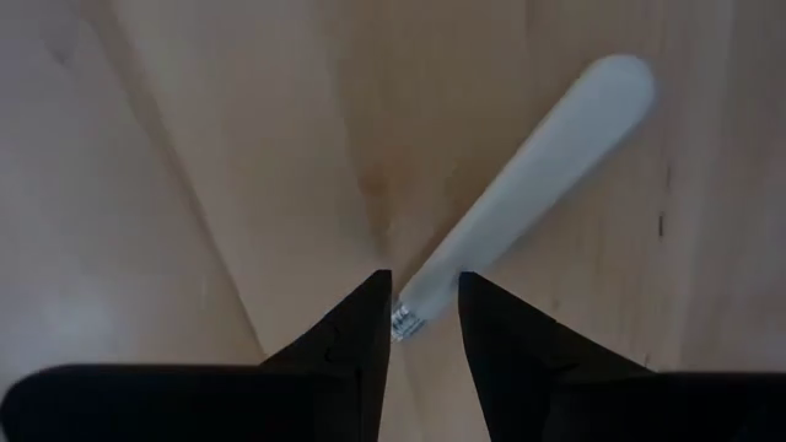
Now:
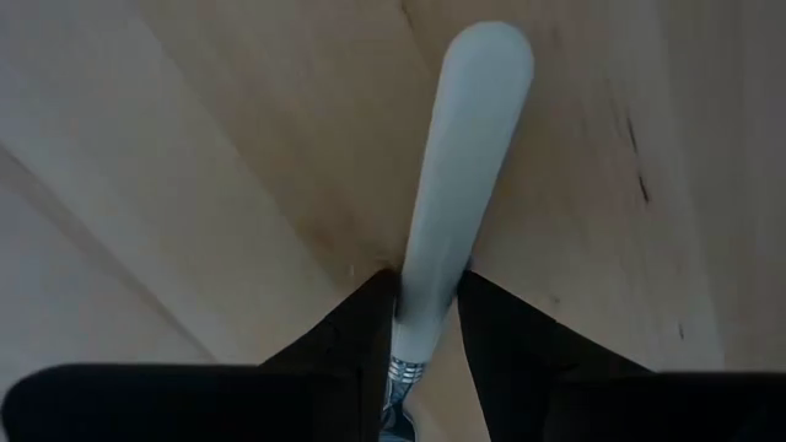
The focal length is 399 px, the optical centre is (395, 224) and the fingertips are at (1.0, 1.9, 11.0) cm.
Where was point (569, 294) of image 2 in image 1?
[564, 297]
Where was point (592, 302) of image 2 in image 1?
[579, 309]
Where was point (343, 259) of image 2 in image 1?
[390, 216]
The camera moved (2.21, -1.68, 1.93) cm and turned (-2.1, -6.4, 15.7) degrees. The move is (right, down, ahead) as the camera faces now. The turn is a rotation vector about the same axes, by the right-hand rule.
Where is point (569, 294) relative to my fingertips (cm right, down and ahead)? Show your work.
In image 1: (564, 297)
Lens distortion: small
Without the rotation = (564, 297) rotated by (2.1, 6.4, -15.7) degrees = (631, 229)
Shift in y = 229 − 294 = -65 px
Pixels from centre = 229 − 224 = 5 px
Depth = (focal length × move down − pixels from centre × move ahead) ÷ shift = (399 × (-1.68) − 5 × 1.93) ÷ (-65) = (-670.32 − 9.65) ÷ (-65) = -679.97 ÷ (-65) = 10.5 cm
Right of the camera = (x − centre x) × depth ÷ focal length = (569 − 395) × 10.5 ÷ 399 = 4.6 cm
Down from the camera = (y − centre y) × depth ÷ focal length = (294 − 224) × 10.5 ÷ 399 = 1.8 cm
From the fingertips = (right, down, depth) − fingertips = (4.6, 1.8, 10.5) − (1.0, 1.9, 11.0) = (3.6, -0.1, -0.5) cm
Is that point where the fingertips would close? maybe
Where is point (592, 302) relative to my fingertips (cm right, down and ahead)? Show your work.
In image 1: (579, 309)
Lens distortion: small
Without the rotation = (579, 309) rotated by (2.1, 6.4, -15.7) degrees = (650, 237)
Shift in y = 237 − 302 = -65 px
Pixels from centre = 237 − 224 = 13 px
Depth = (focal length × move down − pixels from centre × move ahead) ÷ shift = (399 × (-1.68) − 13 × 1.93) ÷ (-65) = (-670.32 − 25.09) ÷ (-65) = -695.41 ÷ (-65) = 10.7 cm
Right of the camera = (x − centre x) × depth ÷ focal length = (592 − 395) × 10.7 ÷ 399 = 5.3 cm
Down from the camera = (y − centre y) × depth ÷ focal length = (302 − 224) × 10.7 ÷ 399 = 2.1 cm
From the fingertips = (right, down, depth) − fingertips = (5.3, 2.1, 10.7) − (1.0, 1.9, 11.0) = (4.3, 0.2, -0.3) cm
Is that point where the fingertips would close? maybe
